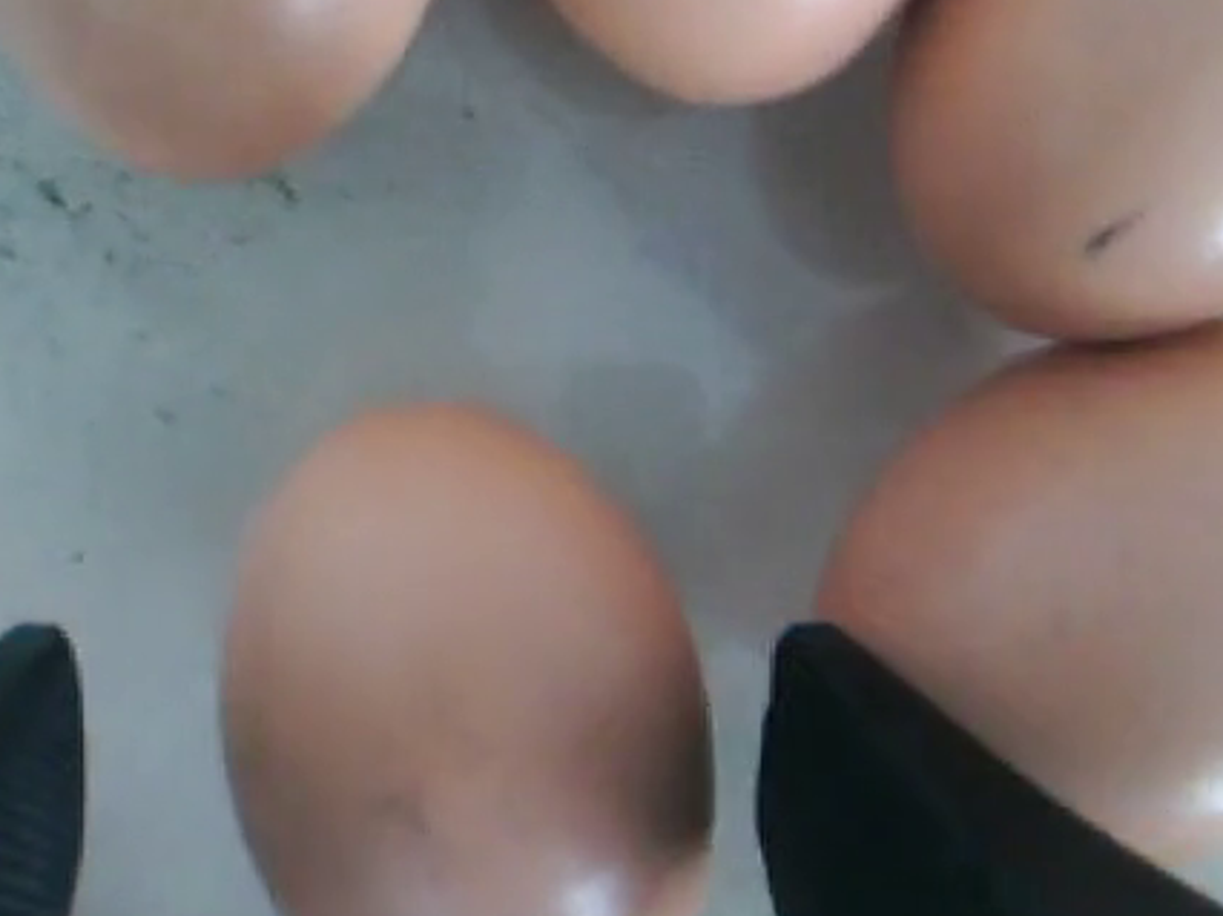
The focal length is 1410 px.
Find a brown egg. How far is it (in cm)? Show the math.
Position in the image: (466, 696)
Edges: (228, 763), (705, 715)
Size in the image = sqrt((705 - 228)**2 + (763 - 715)**2) = 479 px
Real size ~ 4.0 cm
Depth = focal length * real size / size in the image = 1410 * 4.0 / 479 = 11.8 cm
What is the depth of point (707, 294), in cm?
15.1
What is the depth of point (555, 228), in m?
0.151
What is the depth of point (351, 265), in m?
0.153
